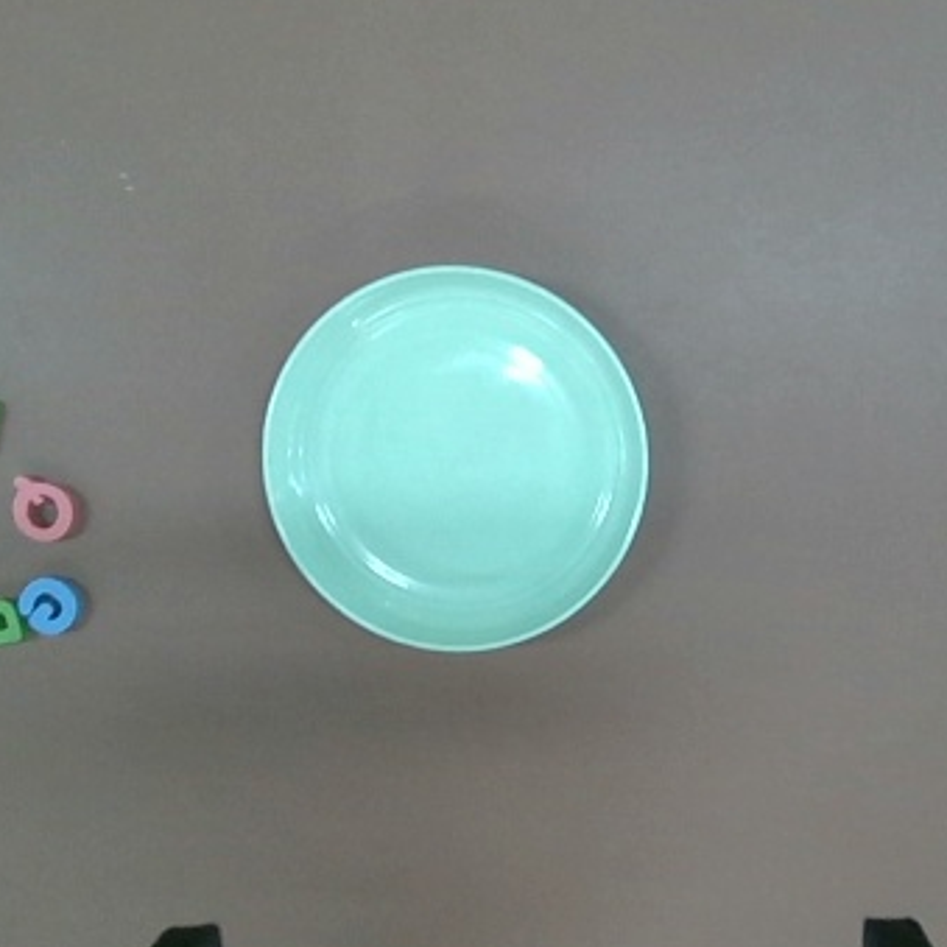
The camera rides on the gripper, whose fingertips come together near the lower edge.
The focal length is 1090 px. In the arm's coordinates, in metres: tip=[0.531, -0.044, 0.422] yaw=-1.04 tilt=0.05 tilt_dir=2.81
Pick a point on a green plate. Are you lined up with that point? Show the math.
Green plate: pixel (456, 431)
Going straight down, the gripper lands at: (614, 547)
Error right in the picture ≈ -0.084 m
Error up in the picture ≈ 0.061 m
Picture right, in the arm's axes = (cos(yaw), sin(yaw)) = (cos(-1.04), sin(-1.04)) = (0.506, -0.862)
Picture up, in the arm's axes = (-sin(yaw), cos(yaw)) = (0.862, 0.506)
Move = error right * picture right + error up * picture up = -0.084 * (0.506, -0.862) + 0.061 * (0.862, 0.506) = (0.010, 0.103) m
New position = tip + move = (0.531, -0.044) + (0.010, 0.103) = (0.541, 0.059) m
Length of the move = sqrt(0.010^2 + 0.103^2) = 0.103 m
Lined up (within 0.02 m)? 0.103 >= 0.02, so no
